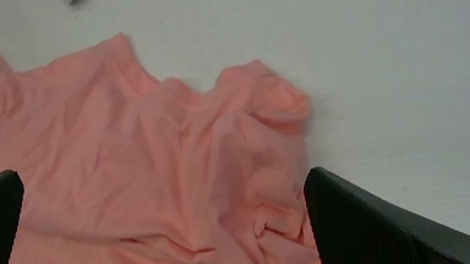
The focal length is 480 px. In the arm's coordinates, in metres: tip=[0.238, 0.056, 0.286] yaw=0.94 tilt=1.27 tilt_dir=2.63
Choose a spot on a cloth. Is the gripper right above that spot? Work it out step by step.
Cloth: pixel (165, 248)
Going straight down, the gripper lands at: (284, 244)
Error right in the picture: about -0.101 m
Error up in the picture: about 0.001 m
Picture right, in the arm's axes = (cos(yaw), sin(yaw)) = (cos(0.94), sin(0.94)) = (0.590, 0.808)
Picture up, in the arm's axes = (-sin(yaw), cos(yaw)) = (-0.808, 0.590)
Move = error right * picture right + error up * picture up = -0.101 * (0.590, 0.808) + 0.001 * (-0.808, 0.590) = (-0.060, -0.081) m
Goal = tip + move = (0.238, 0.056) + (-0.060, -0.081) = (0.178, -0.025) m
Length of the move = sqrt((-0.060)^2 + (-0.081)^2) = 0.101 m
Lined up (within 0.02 m)? 0.101 >= 0.02, so no
